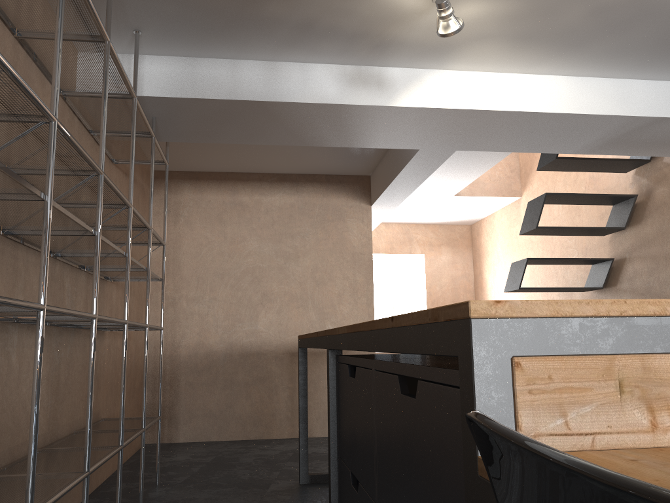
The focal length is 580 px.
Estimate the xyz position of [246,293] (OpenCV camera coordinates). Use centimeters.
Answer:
(-85, 42, 560)

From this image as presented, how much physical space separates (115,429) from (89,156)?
178 centimetres

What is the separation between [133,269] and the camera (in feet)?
11.0

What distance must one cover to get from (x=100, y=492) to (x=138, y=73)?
8.20 ft

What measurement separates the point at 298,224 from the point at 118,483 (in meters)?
3.46

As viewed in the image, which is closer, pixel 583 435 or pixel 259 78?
pixel 583 435

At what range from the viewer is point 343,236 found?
583 centimetres

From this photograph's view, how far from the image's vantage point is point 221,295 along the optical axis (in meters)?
5.57

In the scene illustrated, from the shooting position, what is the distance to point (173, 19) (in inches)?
115

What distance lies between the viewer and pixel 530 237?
6.77 m

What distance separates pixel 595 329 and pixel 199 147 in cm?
461

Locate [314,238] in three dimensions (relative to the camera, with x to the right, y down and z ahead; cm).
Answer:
(-21, -12, 578)

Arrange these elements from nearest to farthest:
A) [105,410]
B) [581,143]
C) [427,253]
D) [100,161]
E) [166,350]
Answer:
[100,161], [105,410], [581,143], [166,350], [427,253]

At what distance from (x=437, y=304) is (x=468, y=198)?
1.95 metres

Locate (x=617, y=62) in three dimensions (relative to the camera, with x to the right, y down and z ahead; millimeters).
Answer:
(1676, -1113, 3444)

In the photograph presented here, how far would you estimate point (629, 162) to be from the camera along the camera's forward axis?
4.68 meters

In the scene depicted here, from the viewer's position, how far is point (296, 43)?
316 centimetres

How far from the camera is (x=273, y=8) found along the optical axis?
2832mm

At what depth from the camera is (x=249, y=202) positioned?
18.9ft

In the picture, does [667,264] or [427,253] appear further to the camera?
[427,253]

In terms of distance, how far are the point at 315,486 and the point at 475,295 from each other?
211 inches

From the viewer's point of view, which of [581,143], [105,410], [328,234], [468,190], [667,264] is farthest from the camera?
[468,190]

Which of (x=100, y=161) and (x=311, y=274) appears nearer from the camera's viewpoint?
(x=100, y=161)
